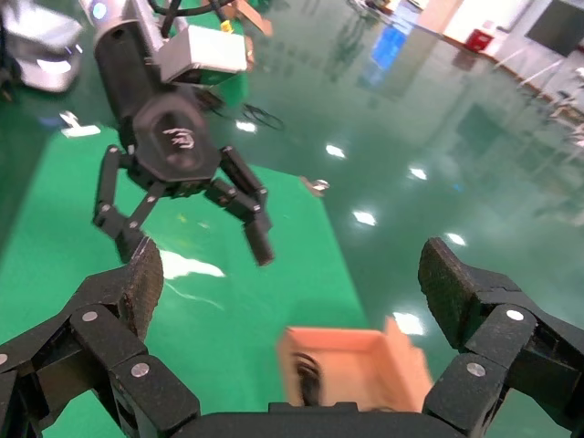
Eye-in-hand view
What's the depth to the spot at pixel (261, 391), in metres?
0.541

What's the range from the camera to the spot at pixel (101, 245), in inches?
23.5

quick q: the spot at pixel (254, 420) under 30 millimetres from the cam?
No.

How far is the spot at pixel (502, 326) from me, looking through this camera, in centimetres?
9.8

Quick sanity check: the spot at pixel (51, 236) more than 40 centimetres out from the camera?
Yes.

